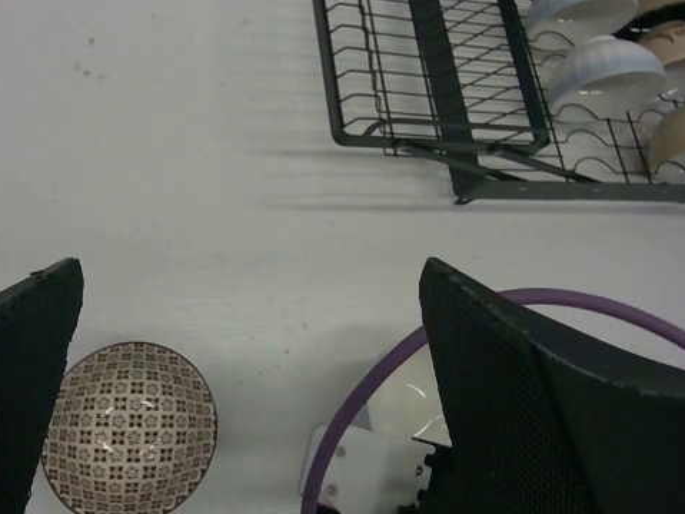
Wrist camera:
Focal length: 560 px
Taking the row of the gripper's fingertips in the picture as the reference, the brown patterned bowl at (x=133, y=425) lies below it.
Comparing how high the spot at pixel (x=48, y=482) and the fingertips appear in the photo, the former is lower.
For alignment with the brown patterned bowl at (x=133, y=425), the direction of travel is left.
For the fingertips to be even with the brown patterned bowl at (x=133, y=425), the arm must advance 7.8 cm.
